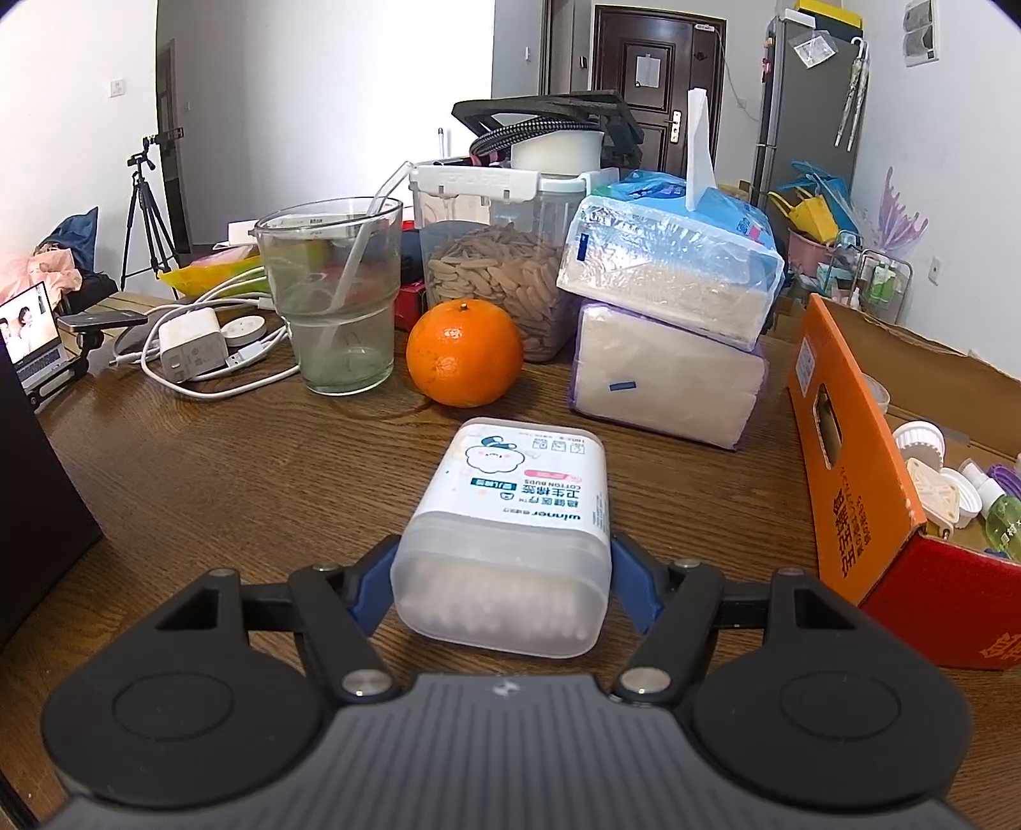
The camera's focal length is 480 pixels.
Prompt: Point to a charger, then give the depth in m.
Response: column 192, row 342, 0.269 metres

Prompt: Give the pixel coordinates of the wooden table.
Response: column 224, row 486

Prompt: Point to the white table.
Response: I don't see the white table anywhere in the frame.

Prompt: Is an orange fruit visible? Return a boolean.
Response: true

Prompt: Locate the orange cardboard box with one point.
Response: column 849, row 486

